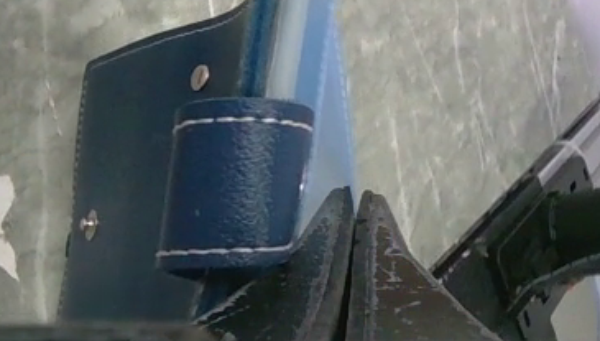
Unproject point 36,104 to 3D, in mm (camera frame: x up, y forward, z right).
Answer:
(23, 254, -89)

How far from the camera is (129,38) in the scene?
0.29 meters

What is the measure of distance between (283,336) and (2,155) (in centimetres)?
19.2

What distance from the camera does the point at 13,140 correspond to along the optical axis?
0.808 feet

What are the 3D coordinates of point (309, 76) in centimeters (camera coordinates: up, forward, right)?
(1.6, 12.5, 0.2)

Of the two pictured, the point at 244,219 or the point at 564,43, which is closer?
the point at 244,219

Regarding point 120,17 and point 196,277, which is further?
point 120,17

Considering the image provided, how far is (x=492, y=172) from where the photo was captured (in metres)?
0.49

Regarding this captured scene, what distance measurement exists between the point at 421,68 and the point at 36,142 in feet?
0.85

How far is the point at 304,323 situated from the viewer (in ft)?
0.27

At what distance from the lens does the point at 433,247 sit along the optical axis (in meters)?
0.41

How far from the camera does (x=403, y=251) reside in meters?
0.11

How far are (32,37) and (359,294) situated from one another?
0.20m

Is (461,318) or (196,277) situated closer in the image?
(461,318)

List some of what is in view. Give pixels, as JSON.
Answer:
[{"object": "navy card holder", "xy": [135, 167]}]

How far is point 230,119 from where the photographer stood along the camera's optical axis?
4.53 inches

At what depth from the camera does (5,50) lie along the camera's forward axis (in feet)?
0.82

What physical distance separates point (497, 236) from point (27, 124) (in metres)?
0.31
